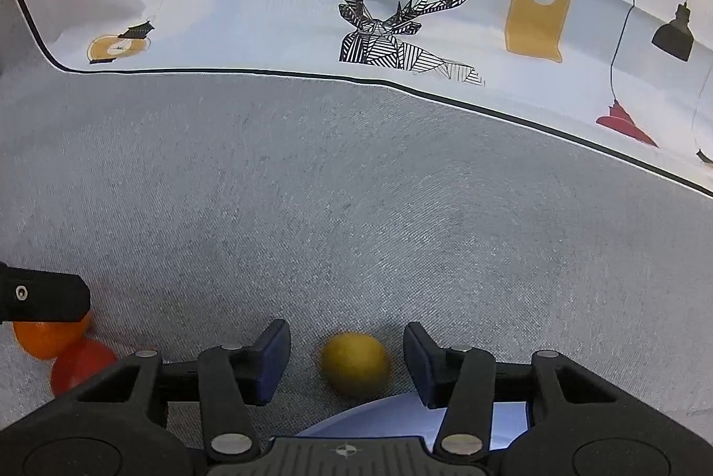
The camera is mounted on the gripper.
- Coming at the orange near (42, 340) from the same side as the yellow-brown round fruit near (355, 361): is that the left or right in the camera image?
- right
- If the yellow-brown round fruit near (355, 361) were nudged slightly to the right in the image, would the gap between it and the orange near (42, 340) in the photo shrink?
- no
